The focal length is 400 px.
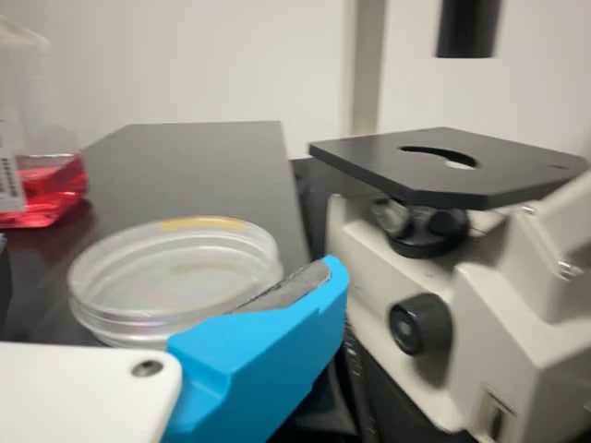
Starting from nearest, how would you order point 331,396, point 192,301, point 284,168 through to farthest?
point 331,396, point 192,301, point 284,168

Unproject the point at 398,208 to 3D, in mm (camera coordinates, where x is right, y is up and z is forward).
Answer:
(87, 11, 342)

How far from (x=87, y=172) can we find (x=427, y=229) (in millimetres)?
341

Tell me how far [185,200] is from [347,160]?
0.468 feet

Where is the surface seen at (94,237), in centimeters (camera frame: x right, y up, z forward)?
(-13.4, -1.1, 26.9)

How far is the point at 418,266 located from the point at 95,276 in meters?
0.251

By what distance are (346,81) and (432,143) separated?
0.383ft

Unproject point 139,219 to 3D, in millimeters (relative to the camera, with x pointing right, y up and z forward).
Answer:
(-116, 1, 300)

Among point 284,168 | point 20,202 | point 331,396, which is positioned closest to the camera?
point 331,396

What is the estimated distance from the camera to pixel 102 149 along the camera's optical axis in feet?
1.666

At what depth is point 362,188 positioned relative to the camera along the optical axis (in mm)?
433

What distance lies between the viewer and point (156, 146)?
524 millimetres

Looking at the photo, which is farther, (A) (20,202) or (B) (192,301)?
(A) (20,202)

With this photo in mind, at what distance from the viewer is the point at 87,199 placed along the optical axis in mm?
339

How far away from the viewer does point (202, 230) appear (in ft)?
0.829

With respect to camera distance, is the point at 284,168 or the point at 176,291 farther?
the point at 284,168

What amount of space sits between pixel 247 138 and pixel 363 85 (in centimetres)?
18.6

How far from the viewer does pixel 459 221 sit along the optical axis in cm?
34.4

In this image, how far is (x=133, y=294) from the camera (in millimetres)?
201

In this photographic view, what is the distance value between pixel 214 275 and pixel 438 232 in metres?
0.213

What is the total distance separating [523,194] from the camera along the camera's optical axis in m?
0.270

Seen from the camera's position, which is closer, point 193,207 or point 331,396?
point 331,396

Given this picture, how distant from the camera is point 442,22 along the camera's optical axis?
0.300m
